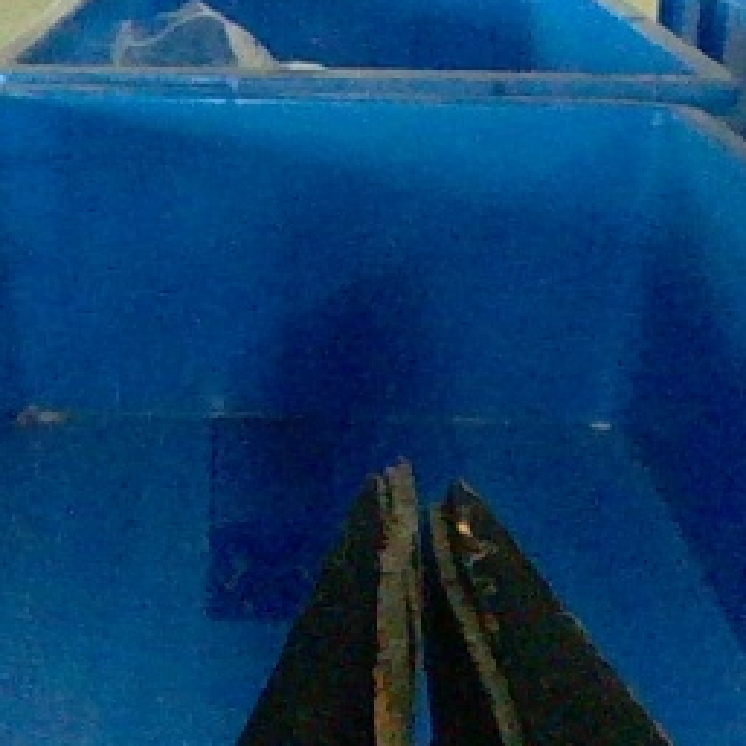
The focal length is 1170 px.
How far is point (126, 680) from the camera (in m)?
0.401
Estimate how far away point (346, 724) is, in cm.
7.0
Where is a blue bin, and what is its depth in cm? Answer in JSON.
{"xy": [471, 44], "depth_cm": 95.8}
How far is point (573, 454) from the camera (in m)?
0.524
